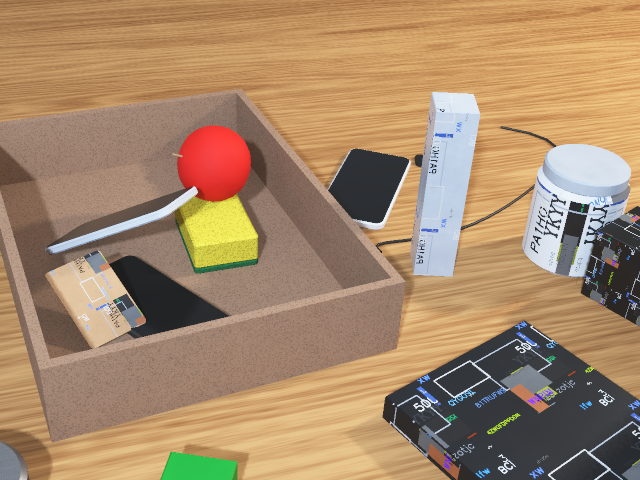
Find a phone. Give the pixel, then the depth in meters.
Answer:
(369, 186), 0.999 meters

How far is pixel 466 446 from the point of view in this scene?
2.174 feet

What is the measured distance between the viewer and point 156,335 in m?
0.67

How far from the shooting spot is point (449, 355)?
782mm

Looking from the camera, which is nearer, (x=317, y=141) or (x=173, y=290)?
(x=173, y=290)

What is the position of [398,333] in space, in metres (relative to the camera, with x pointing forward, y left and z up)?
(0.775, -0.069, -0.082)

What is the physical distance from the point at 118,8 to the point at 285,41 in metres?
0.29

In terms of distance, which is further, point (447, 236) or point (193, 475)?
point (447, 236)

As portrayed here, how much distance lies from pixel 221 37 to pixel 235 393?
30.52 inches

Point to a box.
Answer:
(443, 182)

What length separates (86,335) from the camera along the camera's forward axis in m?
0.76

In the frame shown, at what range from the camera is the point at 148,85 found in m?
1.21

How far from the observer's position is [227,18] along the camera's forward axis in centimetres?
143.0

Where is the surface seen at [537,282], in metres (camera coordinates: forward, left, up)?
(0.879, -0.216, -0.042)

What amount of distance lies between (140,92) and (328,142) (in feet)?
0.91

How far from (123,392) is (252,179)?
387 mm

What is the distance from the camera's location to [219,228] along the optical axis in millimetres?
861

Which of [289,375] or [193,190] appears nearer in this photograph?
[289,375]

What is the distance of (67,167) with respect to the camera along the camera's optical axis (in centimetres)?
99.0
